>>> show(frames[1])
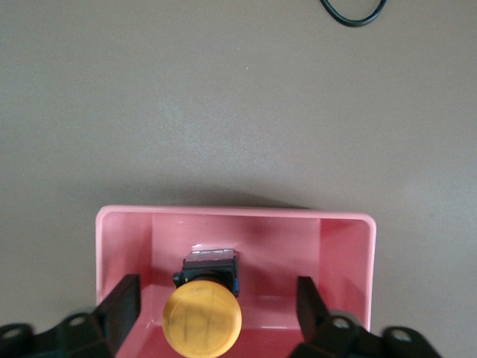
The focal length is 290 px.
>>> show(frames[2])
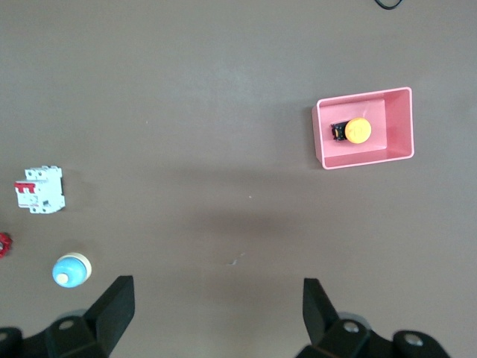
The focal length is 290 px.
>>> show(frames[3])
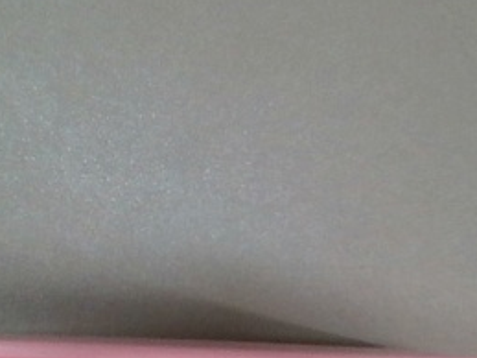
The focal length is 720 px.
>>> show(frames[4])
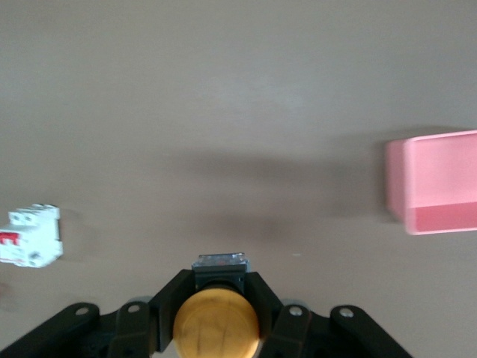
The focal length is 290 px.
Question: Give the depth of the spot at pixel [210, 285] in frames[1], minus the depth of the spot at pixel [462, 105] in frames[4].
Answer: -21.5 centimetres

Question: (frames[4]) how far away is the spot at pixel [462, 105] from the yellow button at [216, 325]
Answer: about 40.4 centimetres

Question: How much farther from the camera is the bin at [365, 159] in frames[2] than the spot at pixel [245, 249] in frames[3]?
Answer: 26.2 centimetres

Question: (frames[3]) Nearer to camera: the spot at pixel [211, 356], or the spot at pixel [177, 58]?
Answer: the spot at pixel [211, 356]

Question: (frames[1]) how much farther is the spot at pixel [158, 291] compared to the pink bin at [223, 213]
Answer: about 5.3 centimetres

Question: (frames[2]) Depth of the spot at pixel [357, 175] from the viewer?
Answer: about 53.1 centimetres

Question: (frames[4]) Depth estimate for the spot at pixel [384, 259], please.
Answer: about 40.2 centimetres

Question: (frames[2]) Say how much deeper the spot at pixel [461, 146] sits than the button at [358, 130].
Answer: about 8.5 centimetres

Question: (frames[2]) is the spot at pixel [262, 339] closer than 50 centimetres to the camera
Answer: no

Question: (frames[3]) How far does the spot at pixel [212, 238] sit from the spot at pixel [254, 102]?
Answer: about 4.2 centimetres

